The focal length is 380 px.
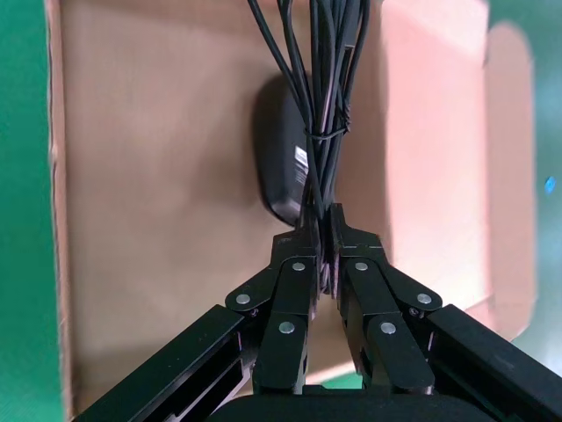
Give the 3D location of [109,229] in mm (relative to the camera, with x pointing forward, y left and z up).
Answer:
(203, 89, -10)

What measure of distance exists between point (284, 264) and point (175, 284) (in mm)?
121

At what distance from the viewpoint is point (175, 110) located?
221mm

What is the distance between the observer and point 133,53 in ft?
0.69

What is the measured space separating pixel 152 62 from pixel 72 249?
10.8 centimetres

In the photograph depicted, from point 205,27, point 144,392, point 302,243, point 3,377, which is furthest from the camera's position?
point 205,27

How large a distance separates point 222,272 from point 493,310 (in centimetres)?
27.5

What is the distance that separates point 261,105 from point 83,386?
0.18 metres

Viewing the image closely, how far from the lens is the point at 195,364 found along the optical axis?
0.266ft

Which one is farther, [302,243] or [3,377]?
[3,377]

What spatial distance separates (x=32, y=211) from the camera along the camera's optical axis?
0.618 ft

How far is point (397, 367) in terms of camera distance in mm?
75

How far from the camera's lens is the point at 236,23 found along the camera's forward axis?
0.778 feet

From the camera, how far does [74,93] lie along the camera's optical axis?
0.20 meters

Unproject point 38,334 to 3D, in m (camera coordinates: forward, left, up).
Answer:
(0.189, 0.117, -0.060)

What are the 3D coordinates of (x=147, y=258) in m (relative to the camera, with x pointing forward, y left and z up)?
(0.212, 0.072, -0.026)

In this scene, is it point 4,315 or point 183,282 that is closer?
point 4,315

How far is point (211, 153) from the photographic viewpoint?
230mm

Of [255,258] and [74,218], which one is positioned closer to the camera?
[74,218]

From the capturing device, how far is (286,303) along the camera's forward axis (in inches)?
3.84

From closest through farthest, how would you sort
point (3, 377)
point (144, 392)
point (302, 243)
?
point (144, 392), point (302, 243), point (3, 377)

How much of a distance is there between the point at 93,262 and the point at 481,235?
319 mm

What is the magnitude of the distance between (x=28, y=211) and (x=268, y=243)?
128 millimetres
